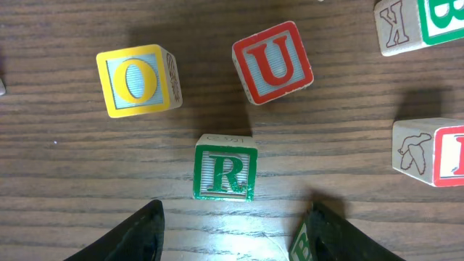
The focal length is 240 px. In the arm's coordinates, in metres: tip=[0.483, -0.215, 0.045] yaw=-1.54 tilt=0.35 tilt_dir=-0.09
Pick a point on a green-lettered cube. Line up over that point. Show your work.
Green-lettered cube: pixel (226, 153)
Spot straight below the gripper: (230, 195)
Error right in the picture ≈ -0.002 m
Error up in the picture ≈ 0.021 m
Picture right, in the arm's axes = (cos(yaw), sin(yaw)) = (cos(-1.54), sin(-1.54)) = (0.031, -1.000)
Picture up, in the arm's axes = (-sin(yaw), cos(yaw)) = (1.000, 0.031)
Move = error right * picture right + error up * picture up = -0.002 * (0.031, -1.000) + 0.021 * (1.000, 0.031) = (0.021, 0.003) m
Target = tip + move = (0.483, -0.215) + (0.021, 0.003) = (0.504, -0.212) m
Length of the move = sqrt(0.021^2 + 0.003^2) = 0.021 m
Lined up already (within 0.02 m)? 0.021 >= 0.02, so no
